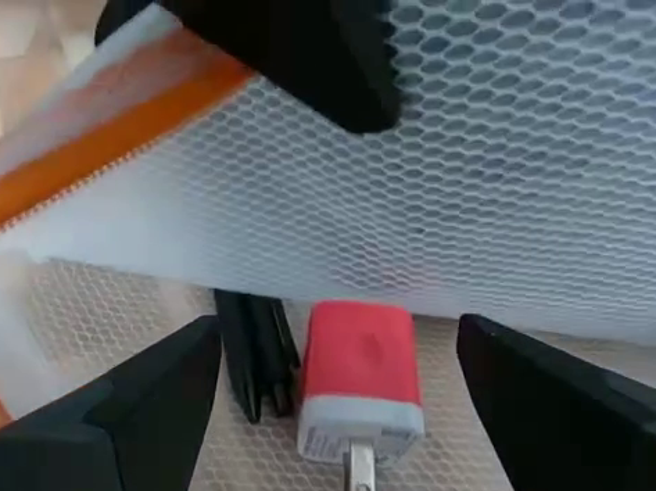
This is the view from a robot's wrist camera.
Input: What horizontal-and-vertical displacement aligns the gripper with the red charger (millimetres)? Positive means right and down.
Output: (+7, +22)
